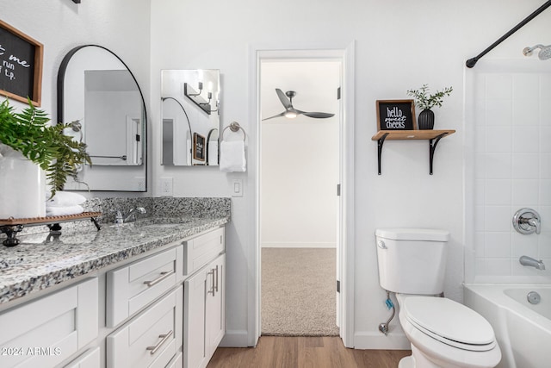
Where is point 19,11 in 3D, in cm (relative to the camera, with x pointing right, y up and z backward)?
(-95, 64, -103)

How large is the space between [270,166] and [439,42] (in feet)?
11.9

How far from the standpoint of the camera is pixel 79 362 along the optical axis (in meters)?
0.61

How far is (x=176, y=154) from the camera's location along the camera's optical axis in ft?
6.30

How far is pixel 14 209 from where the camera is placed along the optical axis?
830mm

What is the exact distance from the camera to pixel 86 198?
4.49 ft

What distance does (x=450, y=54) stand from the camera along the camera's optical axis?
73.4 inches

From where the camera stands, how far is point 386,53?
73.9 inches

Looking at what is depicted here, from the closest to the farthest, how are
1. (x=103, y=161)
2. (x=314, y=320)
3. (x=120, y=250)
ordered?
(x=120, y=250), (x=103, y=161), (x=314, y=320)

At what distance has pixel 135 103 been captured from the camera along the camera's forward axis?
69.0 inches

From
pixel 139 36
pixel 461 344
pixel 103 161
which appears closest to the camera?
pixel 461 344

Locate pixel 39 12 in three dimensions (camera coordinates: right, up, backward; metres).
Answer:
(-0.95, 0.69, -1.11)

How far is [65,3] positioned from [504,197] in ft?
8.86

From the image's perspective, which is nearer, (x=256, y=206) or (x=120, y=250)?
(x=120, y=250)

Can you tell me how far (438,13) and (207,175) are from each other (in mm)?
1922

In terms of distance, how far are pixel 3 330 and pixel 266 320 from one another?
6.54 feet

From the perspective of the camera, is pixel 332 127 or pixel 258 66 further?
pixel 332 127

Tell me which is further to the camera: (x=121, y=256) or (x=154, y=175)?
(x=154, y=175)

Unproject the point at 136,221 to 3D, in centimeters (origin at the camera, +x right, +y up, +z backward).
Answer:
(-81, -22, -161)

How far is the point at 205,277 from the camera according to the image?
1434mm

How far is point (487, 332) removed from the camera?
3.90 ft

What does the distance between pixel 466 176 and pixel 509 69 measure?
2.52ft

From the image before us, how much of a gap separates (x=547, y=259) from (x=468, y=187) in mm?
686
